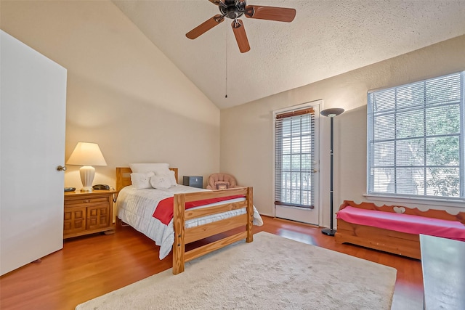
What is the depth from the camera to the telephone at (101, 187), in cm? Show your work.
Edges: (92, 187), (110, 187)
Actual size across the view ≈ 27.5 cm
Apparent size = 110 − 92 = 18 px
Focal length ≈ 200 px
Distance = focal length × actual size / apparent size = 200 × 27.5 / 18 = 305.6 cm
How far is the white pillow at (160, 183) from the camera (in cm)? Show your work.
Edges: (149, 182), (171, 182)
Actual size across the view ≈ 35.9 cm
Apparent size = 171 − 149 = 22 px
Distance = focal length × actual size / apparent size = 200 × 35.9 / 22 = 326.4 cm
